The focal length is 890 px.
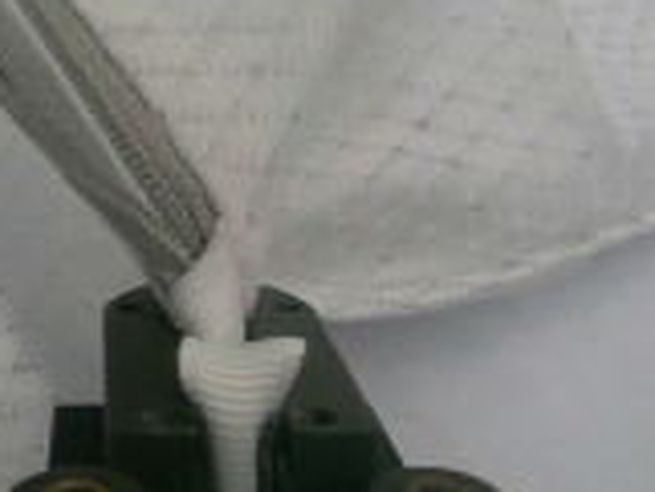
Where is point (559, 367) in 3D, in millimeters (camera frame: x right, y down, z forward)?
(37, 21, 158)

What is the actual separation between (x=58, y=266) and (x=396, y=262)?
55 mm

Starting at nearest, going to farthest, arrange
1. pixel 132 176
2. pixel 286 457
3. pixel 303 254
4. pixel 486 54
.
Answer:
pixel 286 457
pixel 132 176
pixel 303 254
pixel 486 54

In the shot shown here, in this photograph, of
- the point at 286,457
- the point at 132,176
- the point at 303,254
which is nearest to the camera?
the point at 286,457

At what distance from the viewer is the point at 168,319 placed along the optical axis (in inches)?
3.70

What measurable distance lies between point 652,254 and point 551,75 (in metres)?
0.038

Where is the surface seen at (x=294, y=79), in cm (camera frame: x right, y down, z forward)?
(-0.6, -2.9, 16.2)

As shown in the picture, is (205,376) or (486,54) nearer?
(205,376)

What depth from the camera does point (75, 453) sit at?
80mm

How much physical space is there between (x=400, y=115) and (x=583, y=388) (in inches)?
2.19

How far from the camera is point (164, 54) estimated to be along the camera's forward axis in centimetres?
15.9

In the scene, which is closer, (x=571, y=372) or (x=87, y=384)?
(x=87, y=384)

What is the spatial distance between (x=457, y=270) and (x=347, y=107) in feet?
0.113

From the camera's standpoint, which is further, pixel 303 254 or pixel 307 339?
pixel 303 254

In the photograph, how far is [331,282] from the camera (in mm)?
143

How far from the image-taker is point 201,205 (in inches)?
3.90

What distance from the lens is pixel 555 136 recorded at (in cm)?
17.5

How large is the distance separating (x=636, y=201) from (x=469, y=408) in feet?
0.175

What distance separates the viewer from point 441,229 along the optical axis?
0.155 metres

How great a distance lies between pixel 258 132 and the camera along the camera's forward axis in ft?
0.494

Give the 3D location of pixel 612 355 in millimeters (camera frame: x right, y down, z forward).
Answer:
(46, 19, 162)

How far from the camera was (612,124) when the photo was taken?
18.1 centimetres
